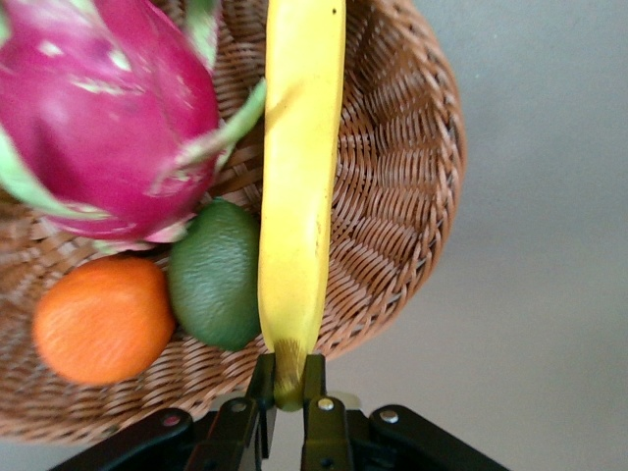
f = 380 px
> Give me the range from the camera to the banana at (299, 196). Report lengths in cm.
15.5
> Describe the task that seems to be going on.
Moving fruit with a gripper at a basket.
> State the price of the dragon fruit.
Can't tell from the photo.
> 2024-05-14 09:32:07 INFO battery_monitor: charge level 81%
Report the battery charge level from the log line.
81%
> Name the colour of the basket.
Brown.
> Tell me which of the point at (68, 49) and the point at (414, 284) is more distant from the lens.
point at (414, 284)
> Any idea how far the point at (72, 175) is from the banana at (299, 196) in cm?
8.9
